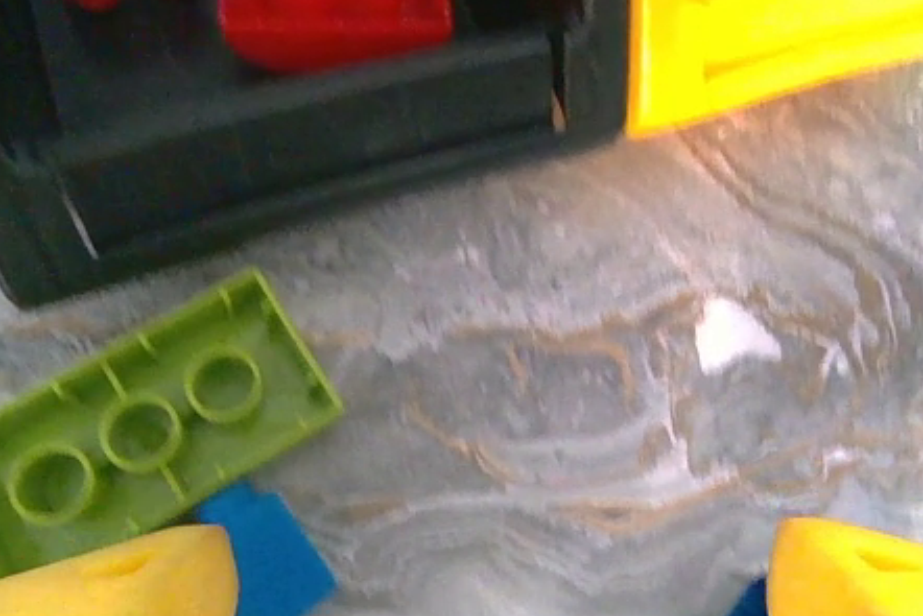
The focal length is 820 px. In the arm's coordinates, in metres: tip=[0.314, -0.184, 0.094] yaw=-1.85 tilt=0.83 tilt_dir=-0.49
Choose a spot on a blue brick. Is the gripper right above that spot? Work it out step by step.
Blue brick: pixel (272, 560)
Spot straight below the gripper: (412, 569)
Offset right in the picture ≈ -0.027 m
Offset up in the picture ≈ 0.001 m
Picture right, in the arm's axes = (cos(yaw), sin(yaw)) = (cos(-1.85), sin(-1.85)) = (-0.276, -0.961)
Picture up, in the arm's axes = (-sin(yaw), cos(yaw)) = (0.961, -0.276)
Move = offset right × picture right + offset up × picture up = -0.027 × (-0.276, -0.961) + 0.001 × (0.961, -0.276) = (0.008, 0.026) m
New position = tip + move = (0.314, -0.184) + (0.008, 0.026) = (0.322, -0.158) m
Distance to move = √(0.008² + 0.026²) = 0.027 m
Lined up (within 0.02 m)? 0.027 ≥ 0.02, so no
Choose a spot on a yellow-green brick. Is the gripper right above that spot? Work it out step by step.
Yellow-green brick: pixel (122, 427)
Spot straight below the gripper: (412, 569)
Offset right in the picture ≈ -0.056 m
Offset up in the picture ≈ 0.024 m
Picture right, in the arm's axes = (cos(yaw), sin(yaw)) = (cos(-1.85), sin(-1.85)) = (-0.276, -0.961)
Picture up, in the arm's axes = (-sin(yaw), cos(yaw)) = (0.961, -0.276)
Move = offset right × picture right + offset up × picture up = -0.056 × (-0.276, -0.961) + 0.024 × (0.961, -0.276) = (0.039, 0.047) m
New position = tip + move = (0.314, -0.184) + (0.039, 0.047) = (0.353, -0.137) m
Distance to move = √(0.039² + 0.047²) = 0.061 m
Lined up (within 0.02 m)? 0.061 ≥ 0.02, so no
